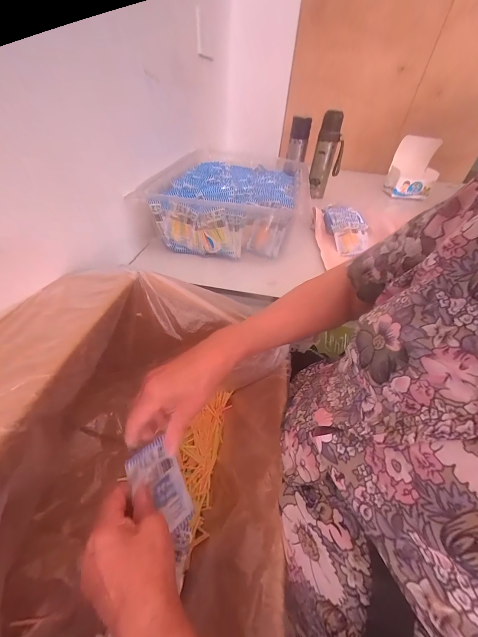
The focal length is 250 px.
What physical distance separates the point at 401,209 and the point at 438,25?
0.835 m

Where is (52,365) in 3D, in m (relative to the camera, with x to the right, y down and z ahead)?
(-0.166, 0.042, 0.224)

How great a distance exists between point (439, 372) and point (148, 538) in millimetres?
262

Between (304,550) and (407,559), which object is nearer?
(407,559)

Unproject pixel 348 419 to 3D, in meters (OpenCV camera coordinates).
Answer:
(0.093, 0.086, 0.214)

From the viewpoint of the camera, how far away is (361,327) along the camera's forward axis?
24.2cm

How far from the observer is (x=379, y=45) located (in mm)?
1085

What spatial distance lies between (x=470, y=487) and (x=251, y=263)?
19.86 inches

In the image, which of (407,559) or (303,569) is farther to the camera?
(303,569)

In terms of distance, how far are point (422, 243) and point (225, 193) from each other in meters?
0.425

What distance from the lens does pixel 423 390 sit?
162 mm

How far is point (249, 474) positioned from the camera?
0.301m

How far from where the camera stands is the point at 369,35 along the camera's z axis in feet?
3.434

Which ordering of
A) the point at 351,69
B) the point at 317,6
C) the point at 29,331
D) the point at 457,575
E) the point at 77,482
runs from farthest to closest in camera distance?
the point at 351,69
the point at 317,6
the point at 77,482
the point at 29,331
the point at 457,575

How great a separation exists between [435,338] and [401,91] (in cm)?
165.6

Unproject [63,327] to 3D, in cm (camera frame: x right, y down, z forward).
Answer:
(-18.6, 0.9, 26.6)

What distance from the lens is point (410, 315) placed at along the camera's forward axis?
0.643 ft

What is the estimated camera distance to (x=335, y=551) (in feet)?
0.647

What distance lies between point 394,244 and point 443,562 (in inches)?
9.88

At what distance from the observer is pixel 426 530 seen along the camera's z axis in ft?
0.433

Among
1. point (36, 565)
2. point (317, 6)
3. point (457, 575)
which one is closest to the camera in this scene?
point (457, 575)

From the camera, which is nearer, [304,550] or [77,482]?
[304,550]

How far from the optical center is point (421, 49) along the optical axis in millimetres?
1153
